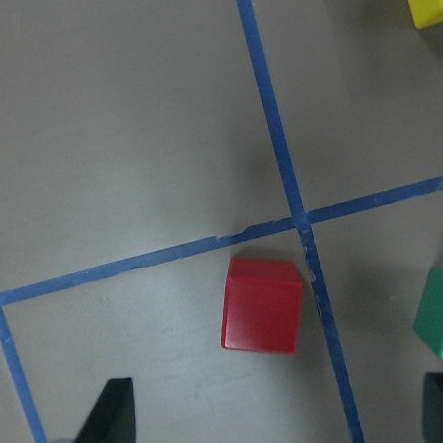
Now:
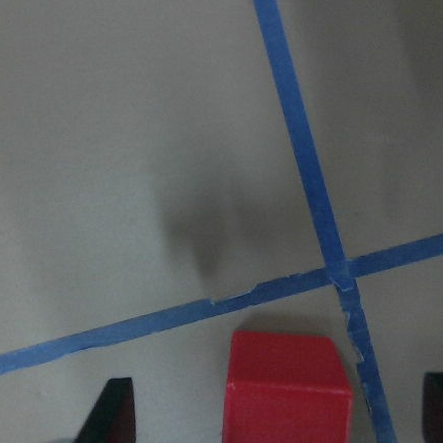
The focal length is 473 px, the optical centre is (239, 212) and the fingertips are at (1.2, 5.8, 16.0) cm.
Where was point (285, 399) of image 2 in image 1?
[261, 288]
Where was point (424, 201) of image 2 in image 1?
[355, 176]
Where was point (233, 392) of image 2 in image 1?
[229, 284]
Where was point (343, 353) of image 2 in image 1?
[302, 274]
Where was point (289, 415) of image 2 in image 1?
[263, 298]
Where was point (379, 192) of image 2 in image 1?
[326, 170]
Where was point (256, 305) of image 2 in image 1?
[246, 241]
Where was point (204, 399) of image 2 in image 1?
[210, 304]
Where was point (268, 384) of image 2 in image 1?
[251, 279]
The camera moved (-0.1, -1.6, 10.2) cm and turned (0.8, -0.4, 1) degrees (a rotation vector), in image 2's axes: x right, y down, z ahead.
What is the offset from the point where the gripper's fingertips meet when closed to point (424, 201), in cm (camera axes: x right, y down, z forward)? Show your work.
Same point in image 1: (355, 176)
Lens distortion: small
With the camera's turn undone = (355, 176) rotated by (-0.8, 0.4, -1) degrees = (358, 181)
Shift in x = 358 - 424 = -66 px
Pixels from centre = 358 - 239 = 119 px
Depth = (focal length * move right - pixels from centre * move ahead) / shift = (473 * (-0.1) - 119 * 10.2) / (-66) = (-47.3 - 1213.8) / (-66) = -1261.1 / (-66) = 19.1 cm
Right of the camera = (x - centre x) * depth / focal length = (424 - 239) * 19.1 / 473 = 7.5 cm
Down from the camera = (y - centre y) * depth / focal length = (201 - 212) * 19.1 / 473 = -0.4 cm
From the fingertips = (right, down, depth) - fingertips = (7.5, -0.4, 19.1) - (1.2, 5.8, 16.0) = (6.3, -6.2, 3.1) cm
Between the fingers? no
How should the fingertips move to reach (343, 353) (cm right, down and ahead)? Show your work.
Same point in image 1: (302, 274)
Lens distortion: small
With the camera's turn undone = (302, 274) rotated by (-0.8, 0.4, -1) degrees = (307, 280)
Shift in y = 280 - 353 = -73 px
Pixels from centre = 280 - 212 = 68 px
Depth = (focal length * move down - pixels from centre * move ahead) / shift = (473 * (-1.6) - 68 * 10.2) / (-73) = (-756.8 - 693.6) / (-73) = -1450.4 / (-73) = 19.9 cm
Right of the camera = (x - centre x) * depth / focal length = (343 - 239) * 19.9 / 473 = 4.4 cm
Down from the camera = (y - centre y) * depth / focal length = (353 - 212) * 19.9 / 473 = 5.9 cm
From the fingertips = (right, down, depth) - fingertips = (4.4, 5.9, 19.9) - (1.2, 5.8, 16.0) = (3.2, 0.1, 3.9) cm
Between the fingers? no
